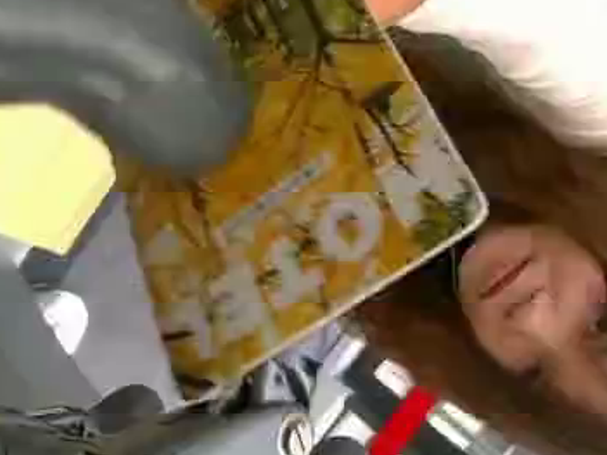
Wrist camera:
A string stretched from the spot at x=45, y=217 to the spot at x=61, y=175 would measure 3.8 centimetres.
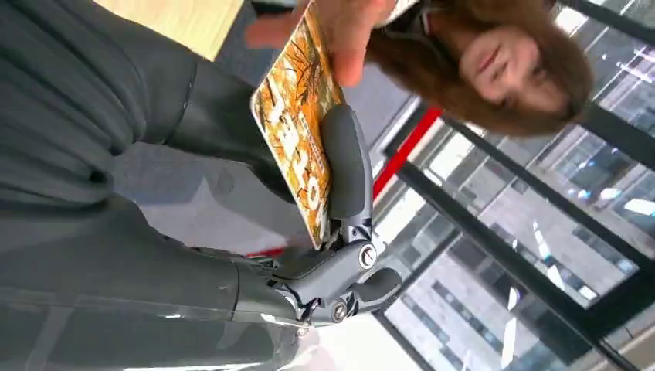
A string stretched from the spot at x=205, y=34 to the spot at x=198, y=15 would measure 3.3 centimetres.
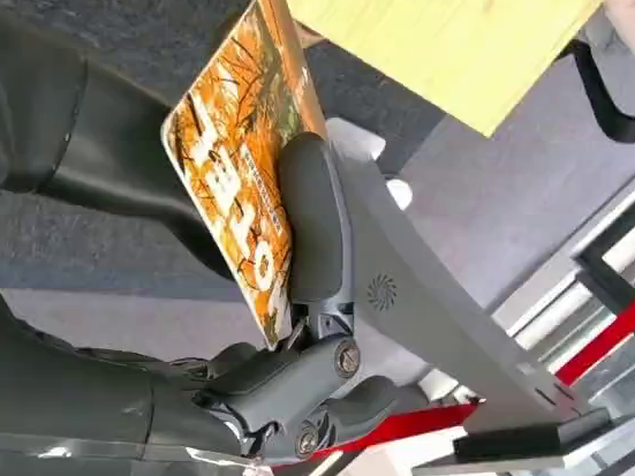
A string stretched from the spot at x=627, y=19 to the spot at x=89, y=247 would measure 131.7 centimetres.
